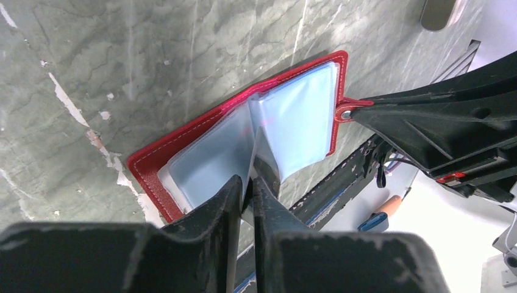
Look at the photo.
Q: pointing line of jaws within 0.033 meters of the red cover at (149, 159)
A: no
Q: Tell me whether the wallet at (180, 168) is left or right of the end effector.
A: left
